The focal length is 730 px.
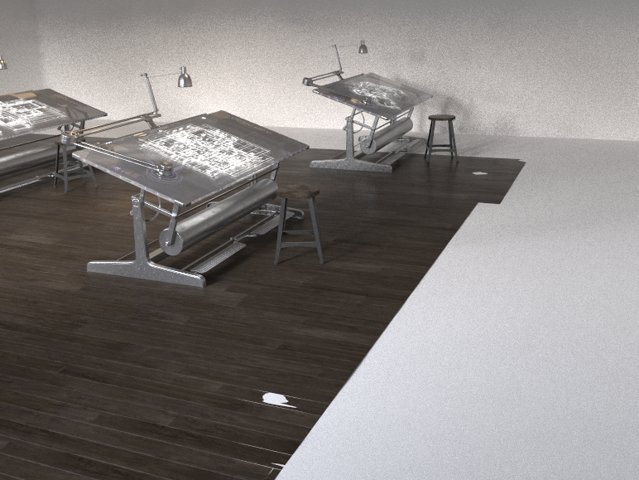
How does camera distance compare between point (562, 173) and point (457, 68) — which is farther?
point (457, 68)

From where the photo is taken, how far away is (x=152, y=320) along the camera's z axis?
4.46 meters

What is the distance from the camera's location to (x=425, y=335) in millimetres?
4196

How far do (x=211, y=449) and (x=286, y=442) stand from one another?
326mm

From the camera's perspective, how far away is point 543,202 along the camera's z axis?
22.4ft

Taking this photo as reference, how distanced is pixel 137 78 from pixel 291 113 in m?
2.85

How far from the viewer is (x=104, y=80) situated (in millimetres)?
12394

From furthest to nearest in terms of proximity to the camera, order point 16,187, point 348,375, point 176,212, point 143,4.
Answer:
point 143,4 → point 16,187 → point 176,212 → point 348,375

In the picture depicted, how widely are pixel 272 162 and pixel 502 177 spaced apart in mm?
3062

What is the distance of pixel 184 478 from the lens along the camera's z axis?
2.97 metres

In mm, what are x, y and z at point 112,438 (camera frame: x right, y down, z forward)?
(-919, 880, 3248)

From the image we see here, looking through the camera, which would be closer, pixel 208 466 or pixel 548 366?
pixel 208 466

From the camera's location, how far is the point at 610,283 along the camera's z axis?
4896mm

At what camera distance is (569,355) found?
3.93 meters

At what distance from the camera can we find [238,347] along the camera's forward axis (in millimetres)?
4084

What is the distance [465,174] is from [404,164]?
0.83 m

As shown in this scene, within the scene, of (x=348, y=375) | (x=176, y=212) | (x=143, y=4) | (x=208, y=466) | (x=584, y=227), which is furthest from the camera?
(x=143, y=4)

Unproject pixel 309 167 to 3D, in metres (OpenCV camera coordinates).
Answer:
(-0.11, -0.84, 8.49)

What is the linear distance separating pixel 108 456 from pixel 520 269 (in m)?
3.17

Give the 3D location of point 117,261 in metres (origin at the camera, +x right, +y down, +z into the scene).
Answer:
(-1.44, 0.15, 5.20)

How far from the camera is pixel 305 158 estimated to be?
899cm

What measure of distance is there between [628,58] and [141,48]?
24.2ft
